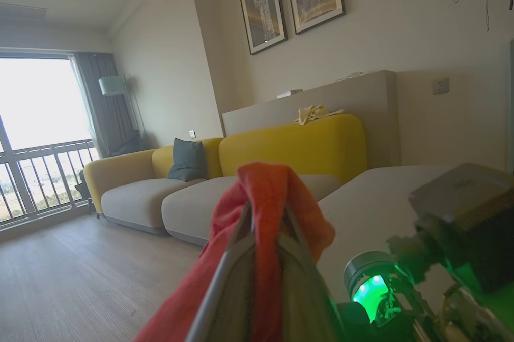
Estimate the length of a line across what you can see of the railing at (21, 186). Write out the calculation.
Actual span ≈ 73.0 cm
Edges: (15, 150), (27, 218)
Span in pixels = sqrt((27 - 15)^2 + (218 - 150)^2) = 69 px
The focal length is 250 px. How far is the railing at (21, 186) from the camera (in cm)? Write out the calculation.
Depth = focal length * actual span / span in pixels = 250 * 73.0 / 69 = 264.5 cm
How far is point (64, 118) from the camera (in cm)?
279.6
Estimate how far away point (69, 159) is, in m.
2.84
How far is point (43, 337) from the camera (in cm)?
95.8
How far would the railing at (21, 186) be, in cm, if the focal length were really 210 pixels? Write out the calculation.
Depth = focal length * actual span / span in pixels = 210 * 73.0 / 69 = 222.2 cm
